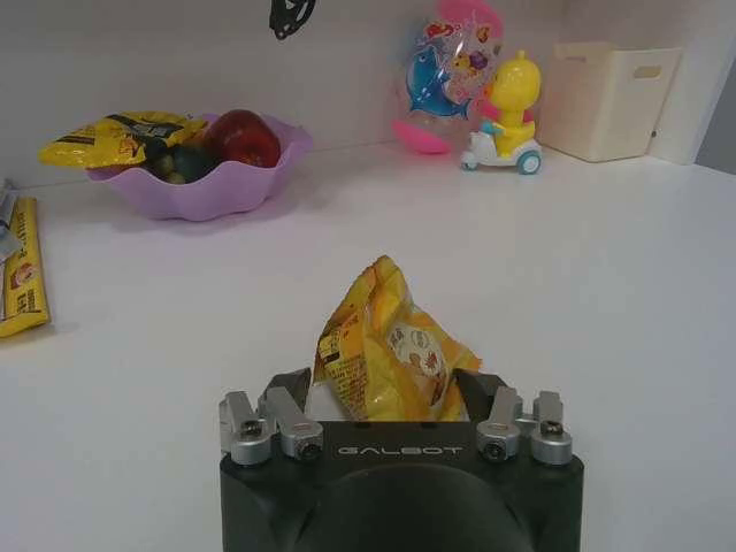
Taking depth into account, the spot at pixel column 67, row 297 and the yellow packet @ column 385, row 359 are 241 mm apart.
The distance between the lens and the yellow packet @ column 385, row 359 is 183 mm.
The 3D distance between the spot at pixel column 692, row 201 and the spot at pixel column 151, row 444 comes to 502 mm.
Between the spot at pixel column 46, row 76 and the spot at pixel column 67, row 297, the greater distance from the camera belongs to the spot at pixel column 46, row 76.
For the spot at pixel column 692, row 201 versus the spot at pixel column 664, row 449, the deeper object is the spot at pixel column 692, row 201.
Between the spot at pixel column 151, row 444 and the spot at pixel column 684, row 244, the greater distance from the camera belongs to the spot at pixel column 684, row 244.
